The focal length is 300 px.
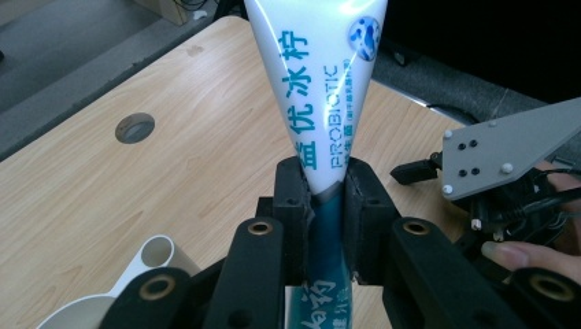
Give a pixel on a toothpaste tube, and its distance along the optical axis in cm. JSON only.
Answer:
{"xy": [318, 88], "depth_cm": 8.0}

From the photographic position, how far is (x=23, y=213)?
0.316 m

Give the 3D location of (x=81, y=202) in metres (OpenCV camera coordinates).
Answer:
(-0.227, 0.041, 0.320)

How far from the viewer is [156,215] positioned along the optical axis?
0.309 m

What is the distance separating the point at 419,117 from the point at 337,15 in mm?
330

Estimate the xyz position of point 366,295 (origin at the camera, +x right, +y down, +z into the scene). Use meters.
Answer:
(0.067, 0.116, 0.263)

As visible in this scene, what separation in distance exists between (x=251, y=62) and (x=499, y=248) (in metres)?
0.369

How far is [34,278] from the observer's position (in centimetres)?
28.0

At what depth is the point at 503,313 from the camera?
48 mm

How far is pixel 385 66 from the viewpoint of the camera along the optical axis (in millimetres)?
1346

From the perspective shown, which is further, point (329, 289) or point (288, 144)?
point (288, 144)

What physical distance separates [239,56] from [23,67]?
1.477m

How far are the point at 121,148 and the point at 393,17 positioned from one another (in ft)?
3.877

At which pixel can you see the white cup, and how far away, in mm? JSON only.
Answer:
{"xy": [158, 250], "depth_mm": 196}

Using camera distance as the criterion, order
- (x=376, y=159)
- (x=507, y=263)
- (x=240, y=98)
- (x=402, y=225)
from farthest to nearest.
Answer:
1. (x=240, y=98)
2. (x=376, y=159)
3. (x=507, y=263)
4. (x=402, y=225)

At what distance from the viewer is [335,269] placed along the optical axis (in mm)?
94

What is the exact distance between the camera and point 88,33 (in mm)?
1465

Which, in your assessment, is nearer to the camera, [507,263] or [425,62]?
[507,263]

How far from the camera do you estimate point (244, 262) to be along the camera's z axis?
0.060 metres
